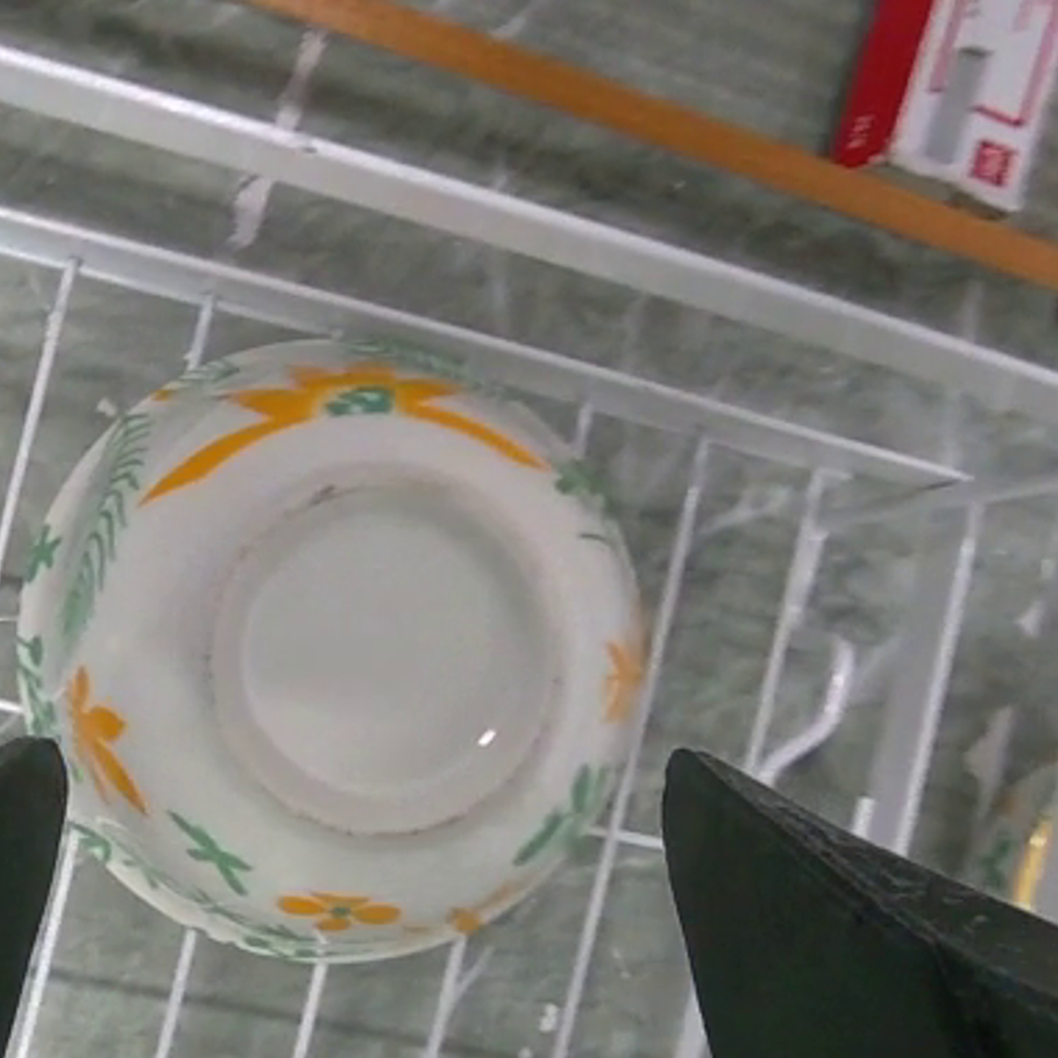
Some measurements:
> One statement says the orange flower near (332, 911) is right of the image centre; another says it is left. Which should be rejected, the second or the first?
the first
> Pushing the flowered bowl near (332, 636) from its left side in the image, would it travel toward the middle or the edge of the photo?
the middle
> If the flowered bowl near (332, 636) were pushed to the right in the image, would it end up nearer the photo's centre?
yes
